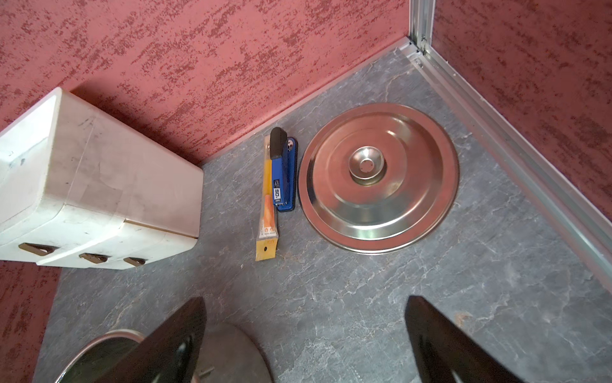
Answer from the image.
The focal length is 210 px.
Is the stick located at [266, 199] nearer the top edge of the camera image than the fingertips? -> yes
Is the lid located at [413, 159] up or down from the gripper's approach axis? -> down
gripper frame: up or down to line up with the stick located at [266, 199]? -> down
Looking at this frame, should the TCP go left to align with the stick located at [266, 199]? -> yes
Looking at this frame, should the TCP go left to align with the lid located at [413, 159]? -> no
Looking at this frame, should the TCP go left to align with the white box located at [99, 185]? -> yes
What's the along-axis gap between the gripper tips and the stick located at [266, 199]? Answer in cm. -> 30.4
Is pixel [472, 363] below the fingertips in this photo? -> yes
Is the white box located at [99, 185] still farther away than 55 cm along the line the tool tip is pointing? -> no
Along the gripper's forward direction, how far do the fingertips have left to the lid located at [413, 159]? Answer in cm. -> 26.1
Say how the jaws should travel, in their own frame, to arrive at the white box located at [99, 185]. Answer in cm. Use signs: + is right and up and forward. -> (-31.9, -6.0, 23.5)
